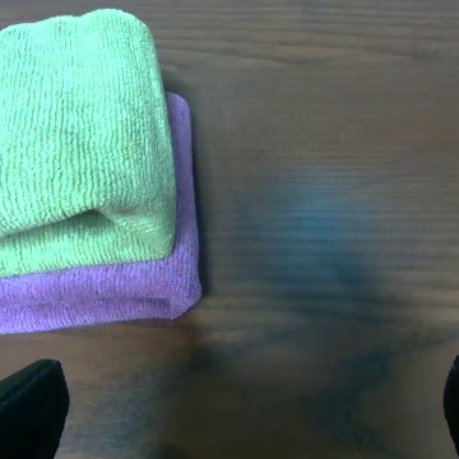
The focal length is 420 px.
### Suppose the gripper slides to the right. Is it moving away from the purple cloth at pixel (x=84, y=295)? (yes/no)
yes

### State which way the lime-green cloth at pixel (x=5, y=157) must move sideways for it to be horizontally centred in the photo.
right

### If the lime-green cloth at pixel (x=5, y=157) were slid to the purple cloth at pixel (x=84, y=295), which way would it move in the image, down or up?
down

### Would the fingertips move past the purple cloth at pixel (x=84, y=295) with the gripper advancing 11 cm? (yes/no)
yes

